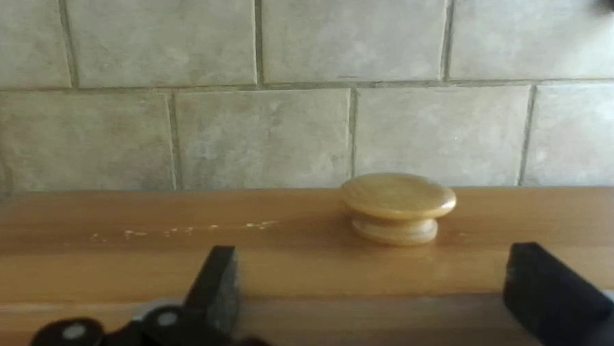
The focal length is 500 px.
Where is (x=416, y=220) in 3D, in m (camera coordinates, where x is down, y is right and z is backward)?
(0.018, 0.040, -0.190)

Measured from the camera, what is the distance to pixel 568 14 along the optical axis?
32.73 inches

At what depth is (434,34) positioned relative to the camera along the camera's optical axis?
826mm

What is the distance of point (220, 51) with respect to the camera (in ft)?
2.651

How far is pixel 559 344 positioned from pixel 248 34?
737 mm

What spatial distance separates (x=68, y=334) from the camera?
0.101 m

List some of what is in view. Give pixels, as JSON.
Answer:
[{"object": "round wooden knob", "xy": [397, 207]}]

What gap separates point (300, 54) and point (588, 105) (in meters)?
0.489

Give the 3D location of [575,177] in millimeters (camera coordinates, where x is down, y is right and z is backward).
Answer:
(9, 470, -918)

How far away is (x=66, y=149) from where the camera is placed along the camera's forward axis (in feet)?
2.775

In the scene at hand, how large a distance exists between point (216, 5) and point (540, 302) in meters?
0.740

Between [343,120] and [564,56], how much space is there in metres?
0.367

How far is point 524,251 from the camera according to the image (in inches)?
6.03

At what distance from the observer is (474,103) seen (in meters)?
0.865

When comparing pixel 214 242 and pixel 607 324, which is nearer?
pixel 607 324

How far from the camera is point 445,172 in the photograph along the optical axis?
2.954 ft

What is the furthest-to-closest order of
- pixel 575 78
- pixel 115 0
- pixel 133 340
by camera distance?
pixel 575 78
pixel 115 0
pixel 133 340
